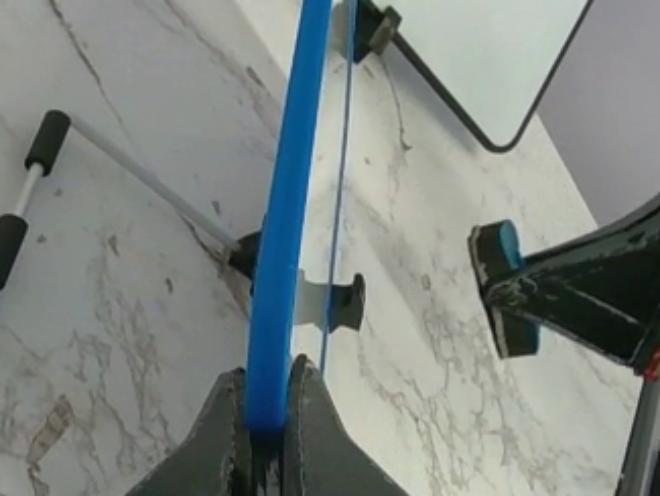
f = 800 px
**Question:** Which is farther out, pixel [502, 314] or pixel [559, 17]?
**Answer:** Pixel [559, 17].

**Question:** How far is pixel [459, 86] from where the picture was taken? (Unit: cm)
**Answer:** 57.5cm, roughly.

**Question:** How long would a straight line from pixel [423, 419] to pixel [459, 86] be? (Unit: cm)
**Answer:** About 25.2cm.

**Question:** How far off is pixel [368, 281] from whoever took this picture? (Unit: cm)
**Answer:** 45.0cm.

**Question:** Who is nearer to the camera, pixel [561, 366] or pixel [423, 419]?
**Answer:** Pretty sure it's pixel [423, 419].

